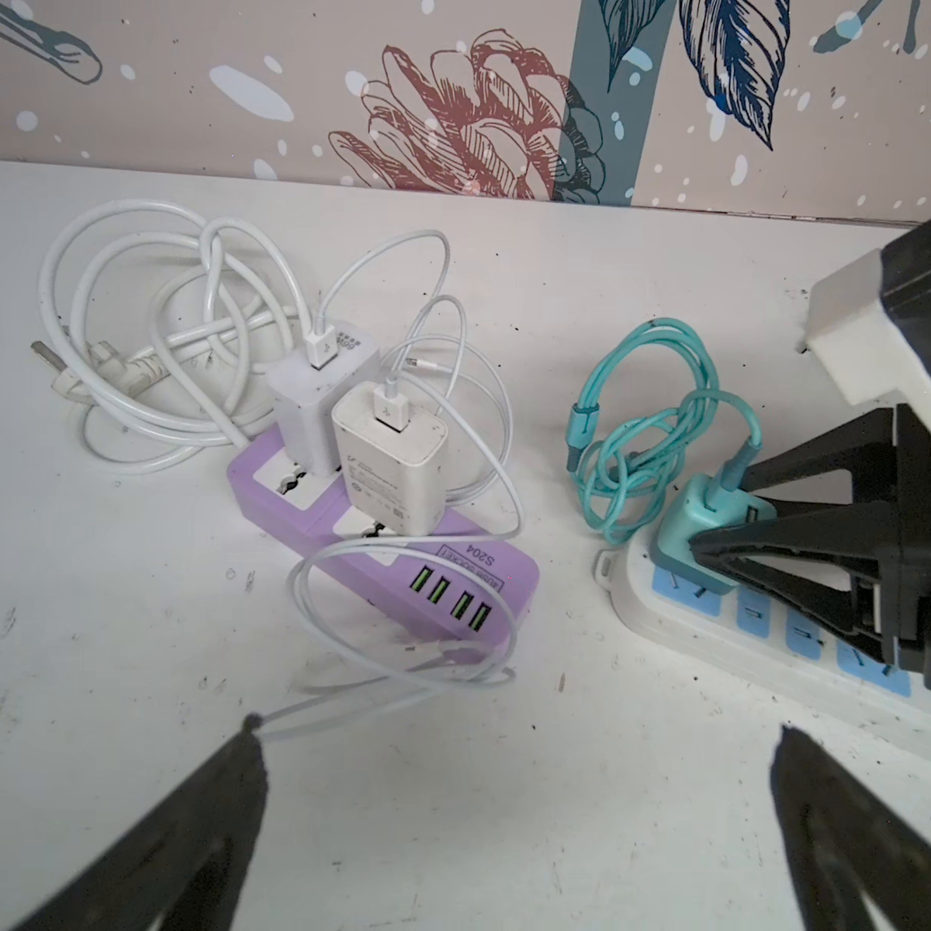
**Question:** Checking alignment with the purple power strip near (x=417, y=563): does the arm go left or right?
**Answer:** left

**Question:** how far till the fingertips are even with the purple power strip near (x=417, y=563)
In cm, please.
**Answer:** 13.1 cm

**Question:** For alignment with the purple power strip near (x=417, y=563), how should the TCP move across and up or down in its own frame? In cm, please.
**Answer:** left: 4.5 cm / down: 6.2 cm

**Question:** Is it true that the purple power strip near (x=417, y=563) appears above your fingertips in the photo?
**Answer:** yes

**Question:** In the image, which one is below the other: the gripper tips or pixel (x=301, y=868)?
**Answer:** pixel (x=301, y=868)

